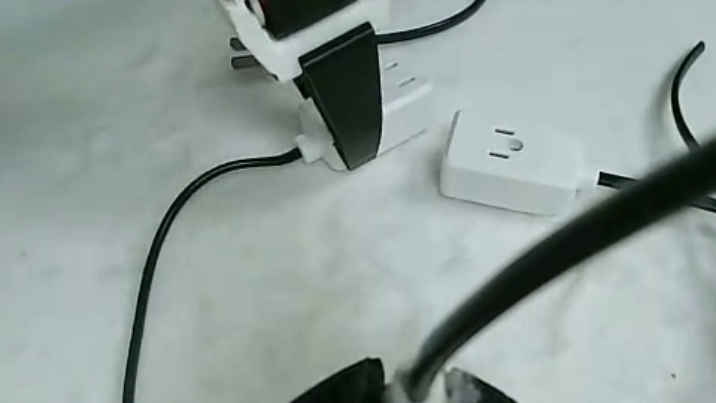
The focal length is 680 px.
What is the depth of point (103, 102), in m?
0.307
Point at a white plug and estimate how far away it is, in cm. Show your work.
Location: (519, 164)
Endpoints: (447, 149), (580, 178)
Span in pixels = √((580 - 447)² + (178 - 149)²) = 136 px
Real span ≈ 5.0 cm
Distance from the camera = focal length × real span / span in pixels = 680 × 5.0 / 136 = 25.0 cm
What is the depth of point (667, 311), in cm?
23.5
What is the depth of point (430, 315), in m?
0.235
